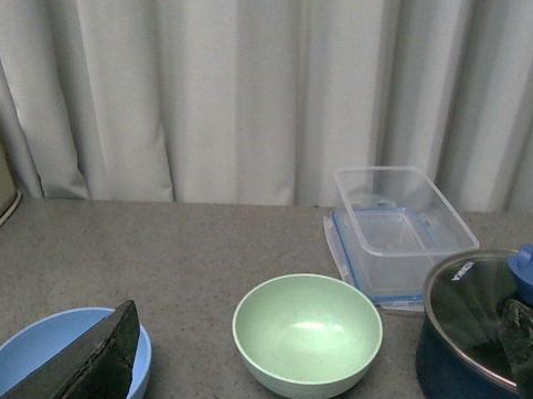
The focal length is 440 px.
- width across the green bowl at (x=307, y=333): 13.5 cm
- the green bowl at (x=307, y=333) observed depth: 45.1 cm
